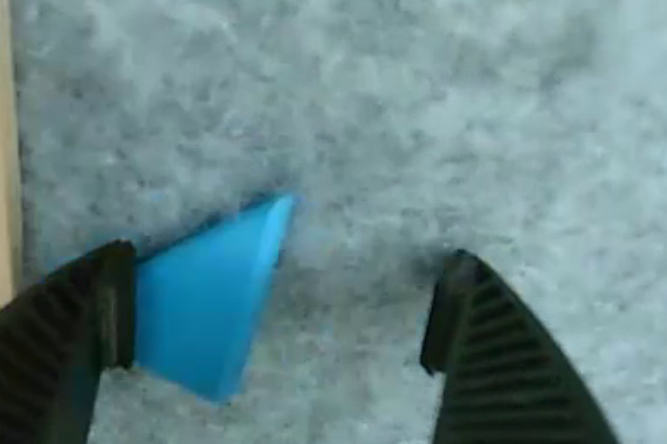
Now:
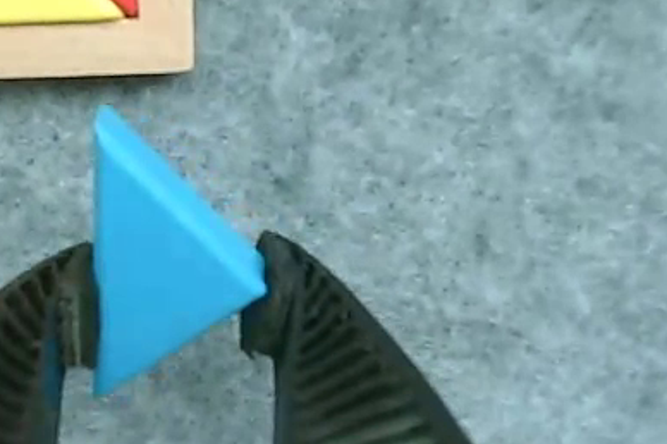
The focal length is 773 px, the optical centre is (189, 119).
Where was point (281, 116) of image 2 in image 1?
hidden
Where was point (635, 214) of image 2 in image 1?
hidden
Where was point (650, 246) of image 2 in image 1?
out of view
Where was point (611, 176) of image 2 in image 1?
hidden
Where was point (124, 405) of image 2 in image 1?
out of view
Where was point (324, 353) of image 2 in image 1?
on the gripper
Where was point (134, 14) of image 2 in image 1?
out of view
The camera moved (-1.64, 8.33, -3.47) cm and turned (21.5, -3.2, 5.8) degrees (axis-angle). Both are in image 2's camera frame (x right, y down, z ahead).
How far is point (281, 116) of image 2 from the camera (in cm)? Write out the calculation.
Match in image 1: hidden, so can't triangulate
Estimated depth ~ 14.7 cm
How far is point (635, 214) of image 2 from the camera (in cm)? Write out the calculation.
Match in image 1: hidden, so can't triangulate
Estimated depth ~ 14.7 cm
